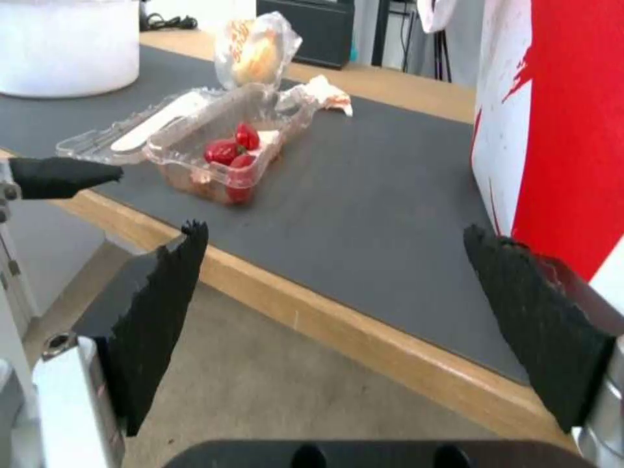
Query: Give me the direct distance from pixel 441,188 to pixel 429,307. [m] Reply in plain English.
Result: 0.155 m
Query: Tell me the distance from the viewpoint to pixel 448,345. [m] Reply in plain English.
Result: Depth: 0.185 m.
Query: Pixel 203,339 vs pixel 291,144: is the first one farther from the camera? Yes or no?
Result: Yes.
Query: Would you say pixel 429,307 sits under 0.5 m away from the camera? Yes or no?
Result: Yes.
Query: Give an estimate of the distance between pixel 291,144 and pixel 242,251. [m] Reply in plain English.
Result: It's about 0.165 m.
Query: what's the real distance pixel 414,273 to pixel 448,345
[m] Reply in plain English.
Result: Approximately 0.053 m.
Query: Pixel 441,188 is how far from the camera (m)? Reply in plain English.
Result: The depth is 0.331 m.
